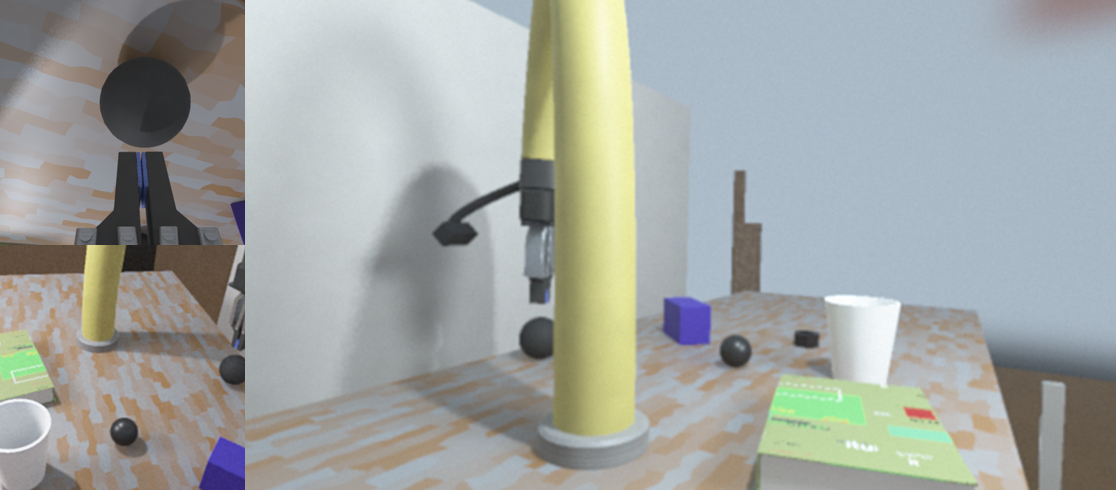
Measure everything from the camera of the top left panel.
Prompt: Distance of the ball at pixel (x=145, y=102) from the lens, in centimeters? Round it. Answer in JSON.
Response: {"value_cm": 13}

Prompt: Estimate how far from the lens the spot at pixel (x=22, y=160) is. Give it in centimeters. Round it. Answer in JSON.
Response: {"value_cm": 25}

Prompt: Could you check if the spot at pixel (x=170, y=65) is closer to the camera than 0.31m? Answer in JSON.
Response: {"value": true}

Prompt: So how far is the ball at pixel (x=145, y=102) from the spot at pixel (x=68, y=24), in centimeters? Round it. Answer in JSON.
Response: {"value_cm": 7}

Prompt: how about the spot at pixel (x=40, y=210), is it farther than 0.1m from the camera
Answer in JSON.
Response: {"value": true}

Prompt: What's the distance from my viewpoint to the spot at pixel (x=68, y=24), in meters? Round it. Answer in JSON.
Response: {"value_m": 0.16}

